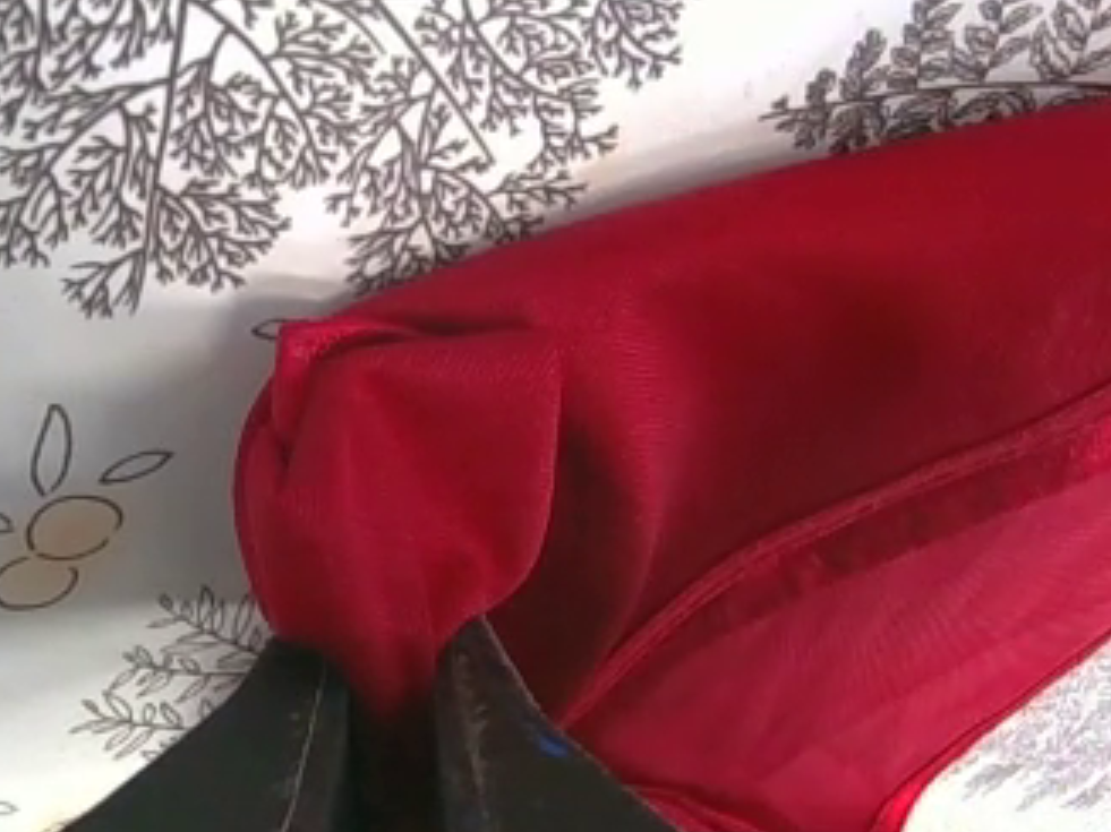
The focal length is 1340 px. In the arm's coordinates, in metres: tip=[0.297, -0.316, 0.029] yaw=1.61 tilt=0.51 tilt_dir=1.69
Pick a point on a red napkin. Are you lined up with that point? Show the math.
Red napkin: at (796, 460)
Where the gripper would land: (350, 566)
Offset right in the picture ≈ 0.055 m
Offset up in the picture ≈ 0.002 m
Picture right, in the arm's axes = (cos(yaw), sin(yaw)) = (cos(1.61), sin(1.61)) = (-0.039, 0.999)
Picture up, in the arm's axes = (-sin(yaw), cos(yaw)) = (-0.999, -0.039)
Move = offset right × picture right + offset up × picture up = 0.055 × (-0.039, 0.999) + 0.002 × (-0.999, -0.039) = (-0.004, 0.055) m
Target = tip + move = (0.297, -0.316) + (-0.004, 0.055) = (0.293, -0.261) m
Length of the move = √((-0.004)² + 0.055²) = 0.055 m
Lined up (within 0.02 m)? 0.055 ≥ 0.02, so no
